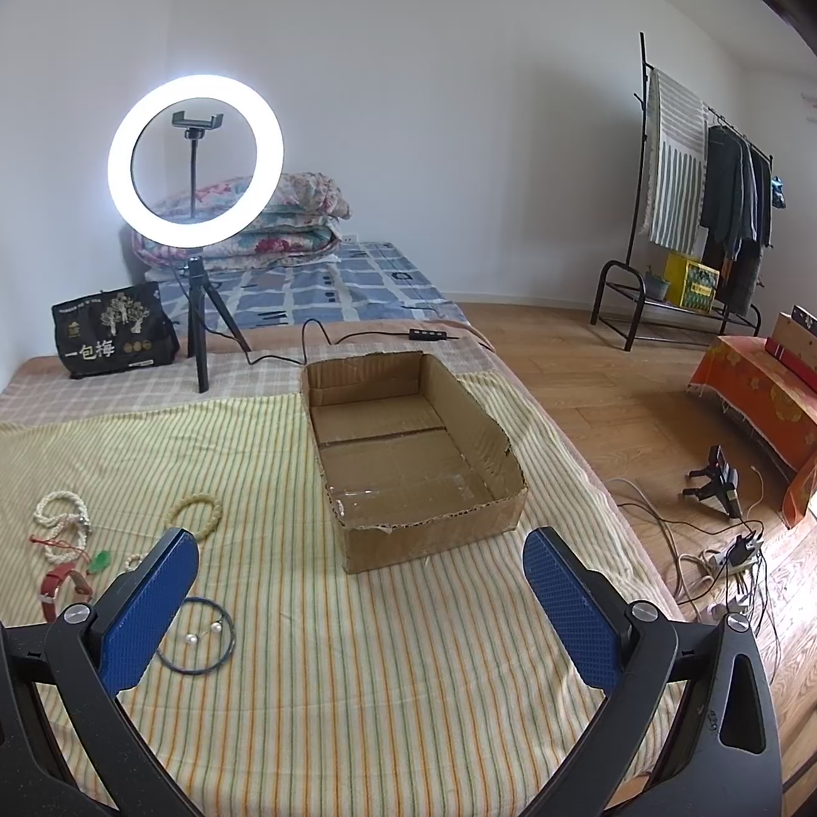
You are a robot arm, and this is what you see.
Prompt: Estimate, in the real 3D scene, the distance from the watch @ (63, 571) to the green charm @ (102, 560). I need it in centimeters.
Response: Approximately 5.9 cm

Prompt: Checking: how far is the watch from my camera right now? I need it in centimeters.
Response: Approximately 23.2 cm

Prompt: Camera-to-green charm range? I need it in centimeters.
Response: Approximately 29.1 cm

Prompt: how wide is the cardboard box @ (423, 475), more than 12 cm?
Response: Yes

